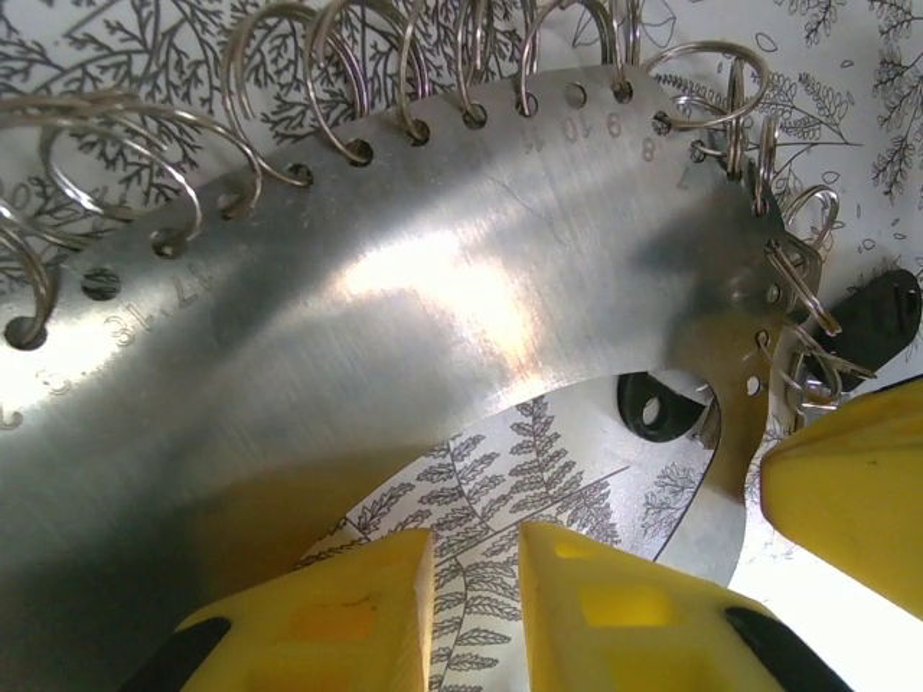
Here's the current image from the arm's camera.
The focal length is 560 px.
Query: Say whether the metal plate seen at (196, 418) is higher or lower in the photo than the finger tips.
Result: The metal plate seen at (196, 418) is higher in the photo.
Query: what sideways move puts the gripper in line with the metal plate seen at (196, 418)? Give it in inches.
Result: It's 1.6 inches left.
